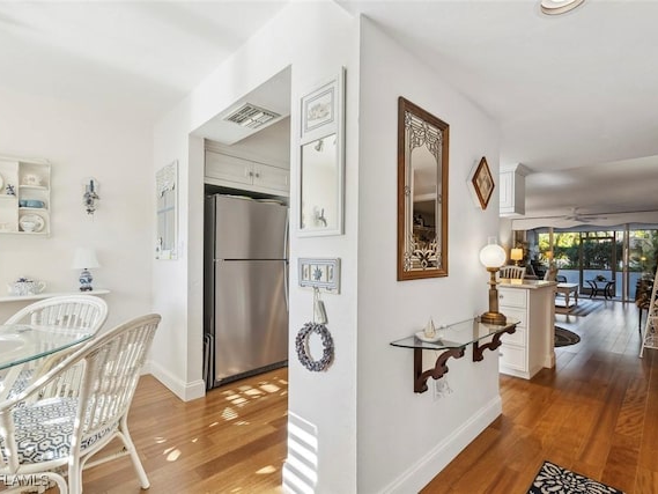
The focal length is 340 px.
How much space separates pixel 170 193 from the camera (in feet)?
9.82

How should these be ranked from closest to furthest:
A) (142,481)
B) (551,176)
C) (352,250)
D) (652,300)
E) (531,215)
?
(352,250) → (142,481) → (652,300) → (551,176) → (531,215)

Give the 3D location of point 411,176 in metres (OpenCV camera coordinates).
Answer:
(0.42, -0.36, 1.69)

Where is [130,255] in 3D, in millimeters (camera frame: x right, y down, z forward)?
(-1869, 77, 3229)

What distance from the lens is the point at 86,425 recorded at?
142 cm

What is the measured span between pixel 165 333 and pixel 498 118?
328cm

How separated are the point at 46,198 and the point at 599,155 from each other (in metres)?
5.00

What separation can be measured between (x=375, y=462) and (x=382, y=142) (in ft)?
4.62

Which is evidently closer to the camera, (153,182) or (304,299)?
(304,299)

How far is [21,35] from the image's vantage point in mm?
1992

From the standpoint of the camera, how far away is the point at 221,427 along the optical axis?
231 centimetres

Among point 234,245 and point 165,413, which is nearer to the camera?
point 165,413

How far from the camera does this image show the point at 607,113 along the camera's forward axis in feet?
7.55

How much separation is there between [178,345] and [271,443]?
1236 millimetres

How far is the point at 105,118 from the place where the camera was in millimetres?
3103

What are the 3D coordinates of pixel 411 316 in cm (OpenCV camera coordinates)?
(42, 35, 168)

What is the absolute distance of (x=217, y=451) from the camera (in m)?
2.03

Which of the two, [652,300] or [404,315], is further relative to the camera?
[652,300]

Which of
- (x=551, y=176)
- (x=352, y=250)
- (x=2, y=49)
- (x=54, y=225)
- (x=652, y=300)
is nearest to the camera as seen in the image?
(x=352, y=250)

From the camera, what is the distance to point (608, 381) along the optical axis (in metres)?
3.11

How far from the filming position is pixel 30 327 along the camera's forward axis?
206cm

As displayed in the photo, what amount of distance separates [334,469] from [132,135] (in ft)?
10.8

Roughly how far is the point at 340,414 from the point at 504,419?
64.7 inches
